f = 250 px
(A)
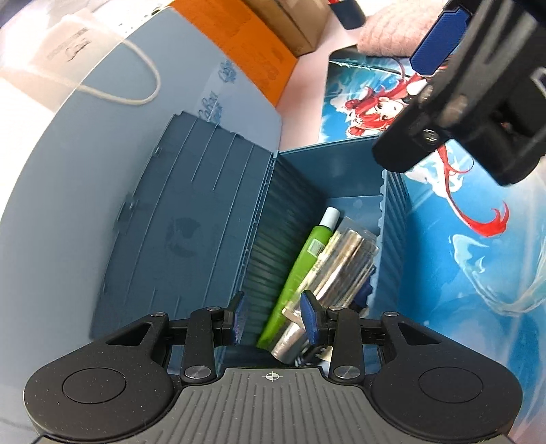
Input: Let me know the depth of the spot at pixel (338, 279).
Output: Roughly 0.187 meters.
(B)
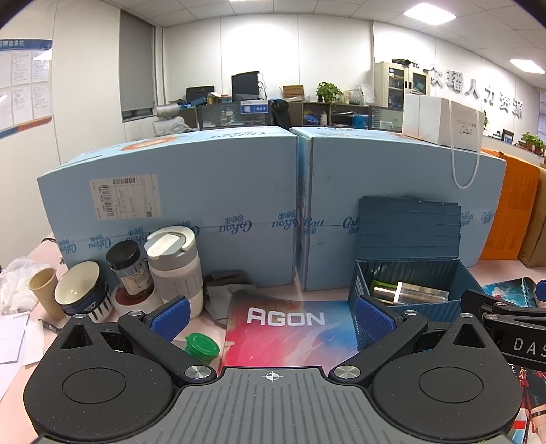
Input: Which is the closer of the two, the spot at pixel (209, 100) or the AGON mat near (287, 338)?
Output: The closer one is the AGON mat near (287, 338).
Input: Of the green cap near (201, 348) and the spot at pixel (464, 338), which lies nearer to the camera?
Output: The closer one is the spot at pixel (464, 338).
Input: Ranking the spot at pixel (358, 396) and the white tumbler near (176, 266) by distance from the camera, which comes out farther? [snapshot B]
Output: The white tumbler near (176, 266) is further.
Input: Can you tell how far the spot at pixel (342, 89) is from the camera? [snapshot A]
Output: Depth: 0.364 meters.
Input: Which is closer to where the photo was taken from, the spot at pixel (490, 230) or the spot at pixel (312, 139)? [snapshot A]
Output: It looks like the spot at pixel (490, 230) is nearer.
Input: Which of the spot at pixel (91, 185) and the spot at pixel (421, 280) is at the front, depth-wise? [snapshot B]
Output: The spot at pixel (91, 185) is nearer the lens.
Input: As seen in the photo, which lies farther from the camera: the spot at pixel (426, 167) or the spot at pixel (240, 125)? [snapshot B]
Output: The spot at pixel (240, 125) lies farther out.
